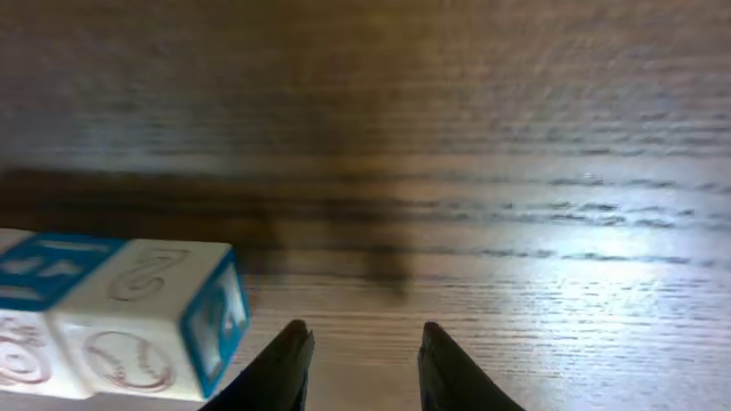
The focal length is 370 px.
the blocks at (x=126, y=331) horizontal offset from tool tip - 51 mm to the left.
